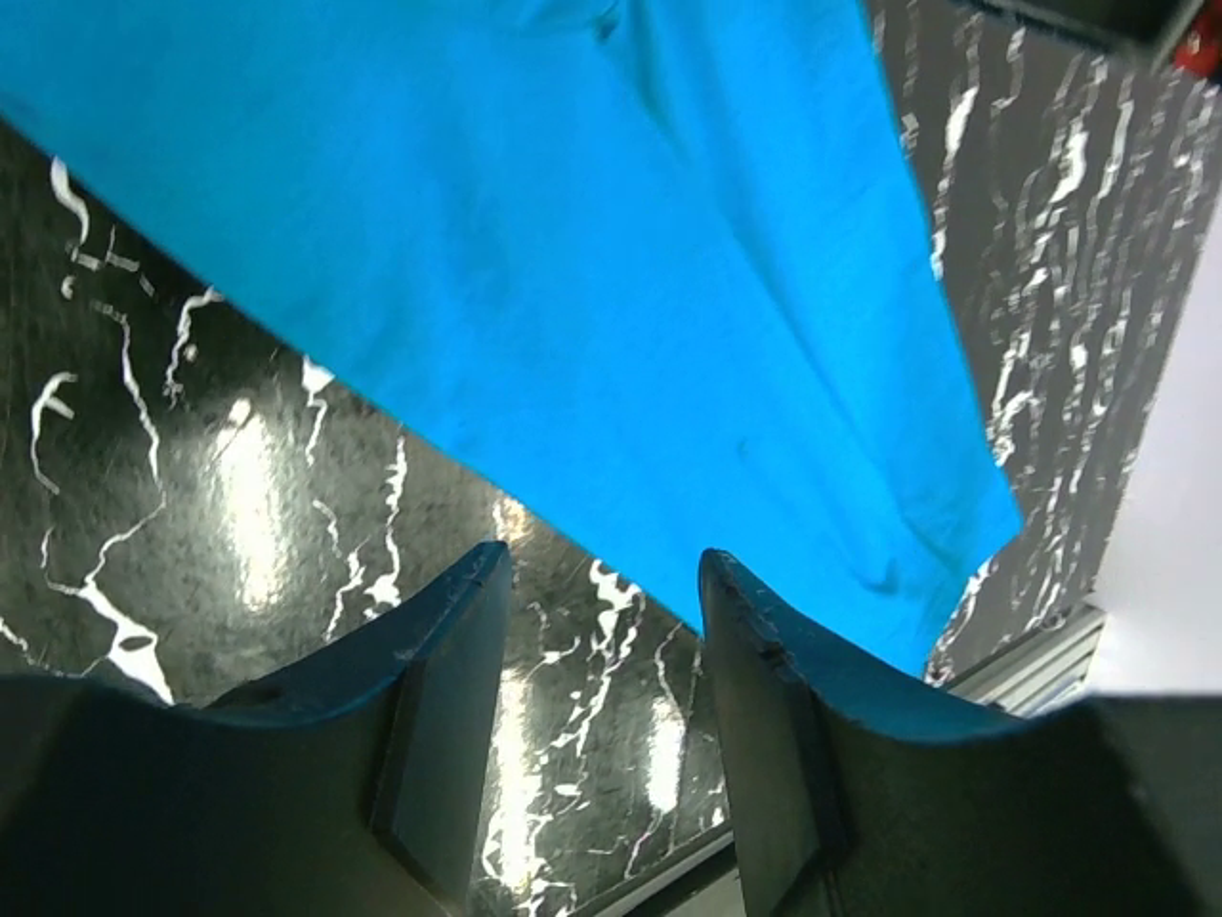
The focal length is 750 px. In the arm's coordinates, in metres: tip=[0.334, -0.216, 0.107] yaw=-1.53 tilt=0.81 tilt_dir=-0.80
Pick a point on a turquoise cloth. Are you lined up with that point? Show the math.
Turquoise cloth: pixel (608, 243)
Where the gripper would land, going straight down: (407, 438)
Error right in the picture ≈ 0.065 m
Error up in the picture ≈ 0.053 m
Picture right, in the arm's axes = (cos(yaw), sin(yaw)) = (cos(-1.53), sin(-1.53)) = (0.041, -0.999)
Picture up, in the arm's axes = (-sin(yaw), cos(yaw)) = (0.999, 0.041)
Move = error right × picture right + error up × picture up = 0.065 × (0.041, -0.999) + 0.053 × (0.999, 0.041) = (0.056, -0.063) m
New position = tip + move = (0.334, -0.216) + (0.056, -0.063) = (0.390, -0.279) m
Length of the move = √(0.056² + (-0.063)²) = 0.084 m
Lined up (within 0.02 m)? 0.084 ≥ 0.02, so no
